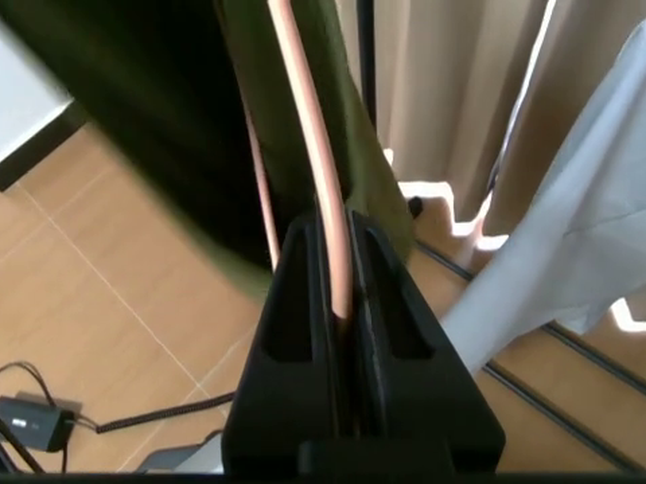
The spot at (20,129) sits 55.9 in from the camera.
Comparing how far the spot at (39,414) and the spot at (140,225) are from the camera, the nearer is the spot at (39,414).
The distance between the lens and the spot at (159,447) is 39.1 in.
The distance separating the spot at (464,192) and the spot at (174,338) is roughly 32.6 in.
